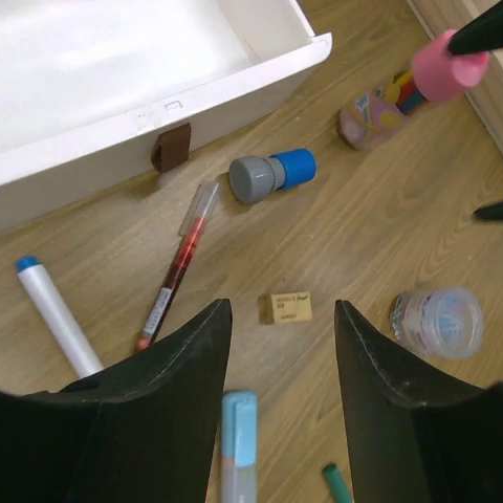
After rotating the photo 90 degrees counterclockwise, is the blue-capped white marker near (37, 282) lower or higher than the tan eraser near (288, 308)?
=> lower
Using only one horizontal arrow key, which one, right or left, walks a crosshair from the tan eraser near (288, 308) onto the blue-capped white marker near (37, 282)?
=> left
